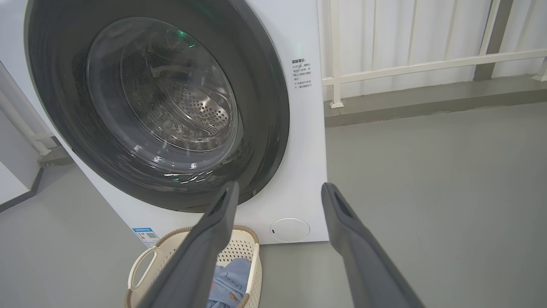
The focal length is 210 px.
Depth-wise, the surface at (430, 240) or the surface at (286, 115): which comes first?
the surface at (286, 115)
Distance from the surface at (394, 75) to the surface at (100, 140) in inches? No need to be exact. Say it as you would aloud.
fifty inches
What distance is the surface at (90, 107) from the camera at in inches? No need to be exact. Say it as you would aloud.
sixteen inches
